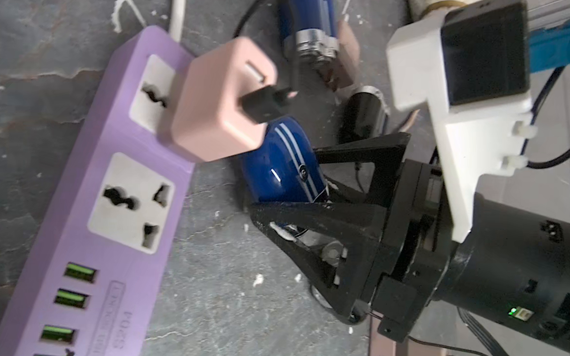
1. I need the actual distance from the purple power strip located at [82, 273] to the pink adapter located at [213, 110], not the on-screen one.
approx. 0.080 m
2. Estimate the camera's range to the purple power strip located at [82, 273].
approx. 0.116 m
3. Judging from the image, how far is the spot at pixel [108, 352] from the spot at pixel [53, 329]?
approx. 0.024 m
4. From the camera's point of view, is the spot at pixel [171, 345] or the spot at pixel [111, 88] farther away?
the spot at pixel [171, 345]
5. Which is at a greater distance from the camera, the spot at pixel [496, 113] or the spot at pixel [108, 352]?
the spot at pixel [496, 113]
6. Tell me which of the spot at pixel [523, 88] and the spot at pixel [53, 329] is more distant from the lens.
the spot at pixel [523, 88]
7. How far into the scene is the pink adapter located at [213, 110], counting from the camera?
approx. 0.125 m
